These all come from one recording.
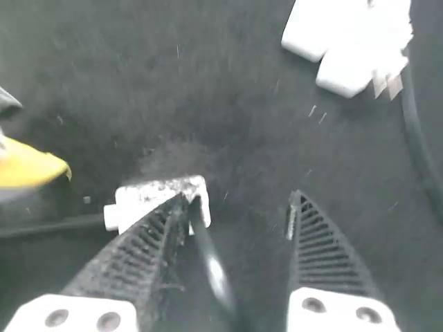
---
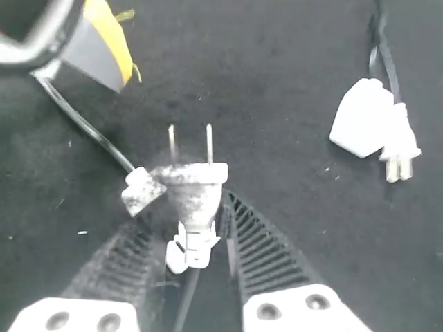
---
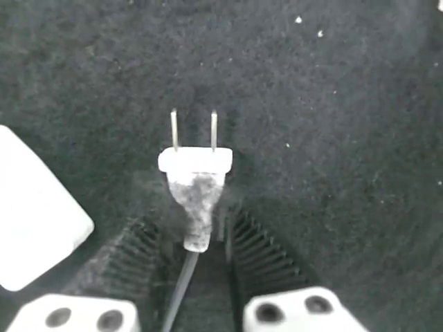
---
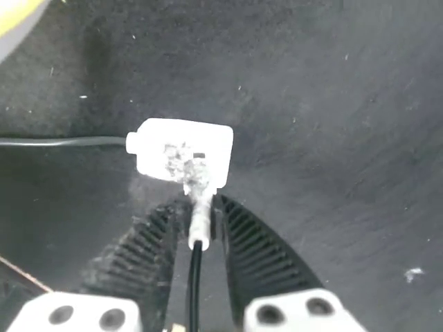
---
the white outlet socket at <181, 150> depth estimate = 6.2 inches
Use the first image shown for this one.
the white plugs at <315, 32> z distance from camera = 7.6 inches
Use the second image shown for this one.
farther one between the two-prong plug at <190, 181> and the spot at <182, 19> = the spot at <182, 19>
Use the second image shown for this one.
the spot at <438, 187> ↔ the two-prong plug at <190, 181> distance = 8.1 inches
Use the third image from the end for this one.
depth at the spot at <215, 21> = 8.8 inches
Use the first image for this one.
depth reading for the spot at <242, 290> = 7.4 inches
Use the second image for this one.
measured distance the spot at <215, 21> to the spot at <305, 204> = 5.6 inches
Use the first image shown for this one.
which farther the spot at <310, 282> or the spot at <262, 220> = the spot at <262, 220>
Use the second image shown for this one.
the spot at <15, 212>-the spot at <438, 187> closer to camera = the spot at <15, 212>
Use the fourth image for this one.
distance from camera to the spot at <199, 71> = 6.4 inches
